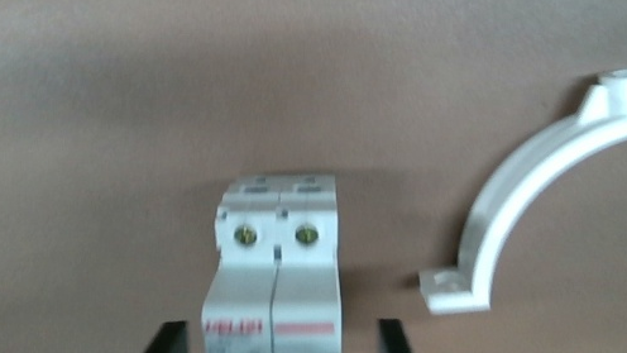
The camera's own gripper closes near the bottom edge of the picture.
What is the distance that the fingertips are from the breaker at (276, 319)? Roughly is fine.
0.04 metres.
